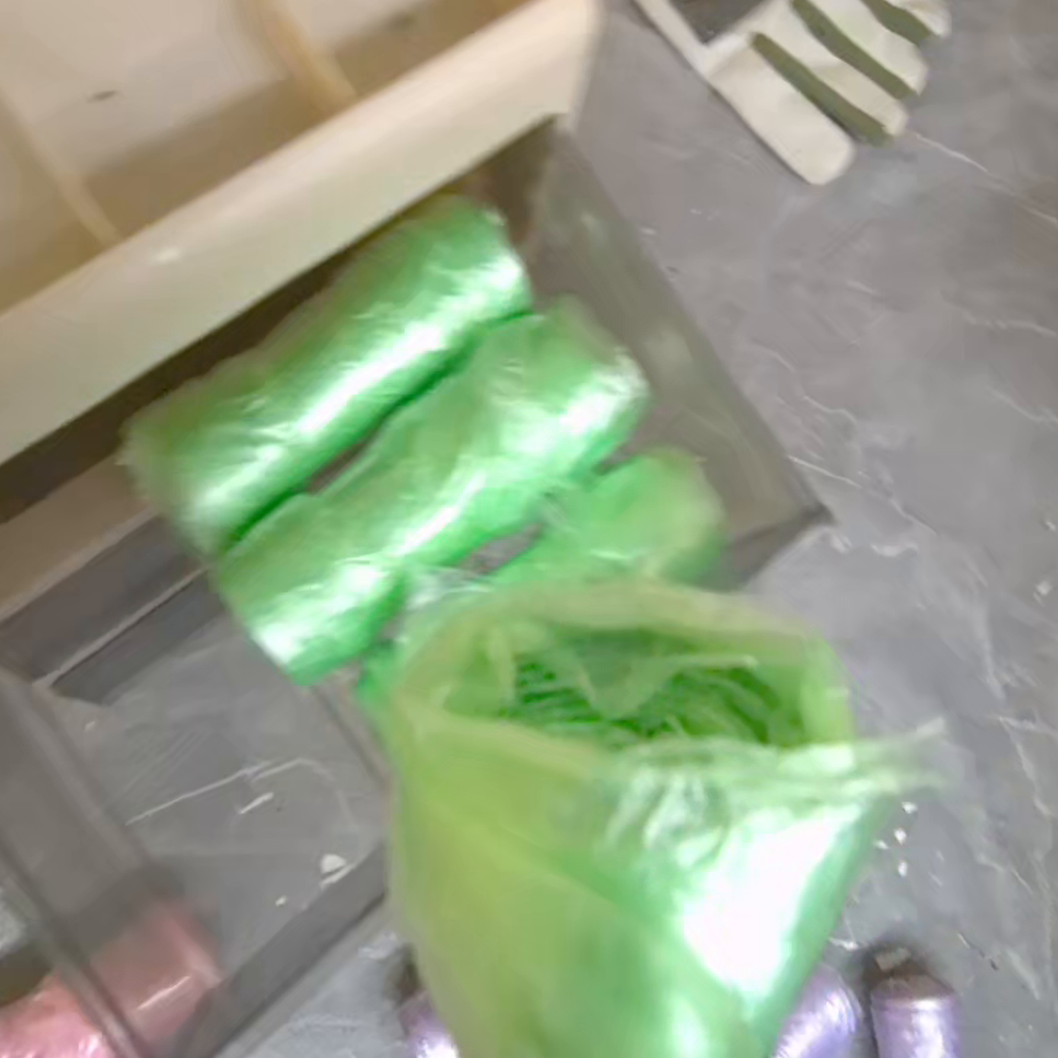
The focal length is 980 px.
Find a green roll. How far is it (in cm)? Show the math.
Pixel: (236, 440)
Edge pixels: (156, 503), (502, 223)
Apparent size = sqrt((502 - 156)^2 + (503 - 223)^2) = 445 px
Real size ≈ 10.8 cm
Distance = focal length * real size / apparent size = 980 * 10.8 / 445 = 23.8 cm
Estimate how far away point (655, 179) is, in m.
0.491
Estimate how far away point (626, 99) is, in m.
0.496
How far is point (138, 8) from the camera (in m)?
0.197
